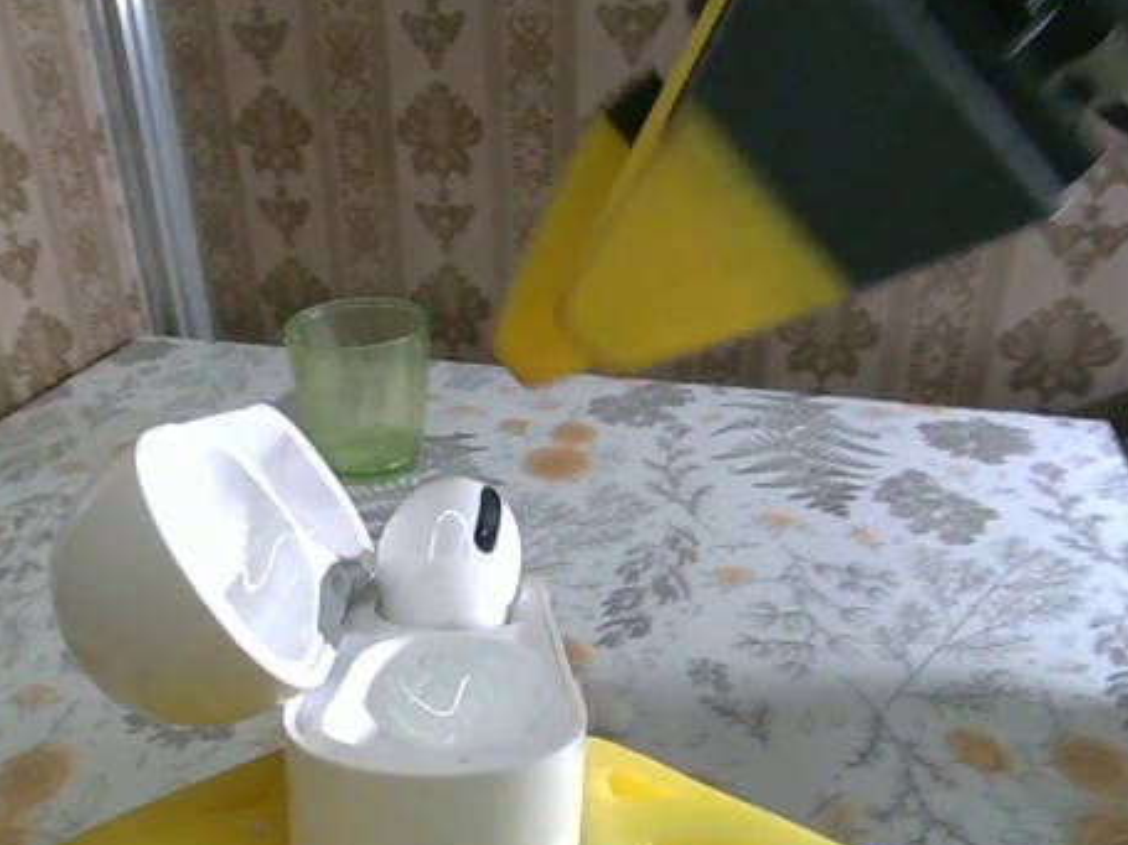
the green cup width (real):
7 cm
the green cup measured length:
11 cm
